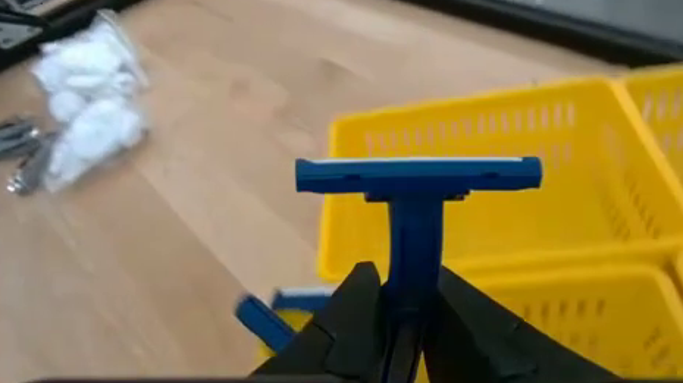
what depth is pixel x=58, y=244 at
Give it in mm.
Answer:
Approx. 347 millimetres.
How far is pixel x=426, y=257 from where the picture was taken? Give it in mm.
Answer:
Approx. 87 millimetres.
Which has the larger distance to the camera, pixel x=316, y=217 or pixel x=435, y=62?
Answer:
Pixel x=435, y=62.
Give the depth of pixel x=676, y=94 relative to the camera. Give it in mm.
Answer:
Approx. 250 millimetres.
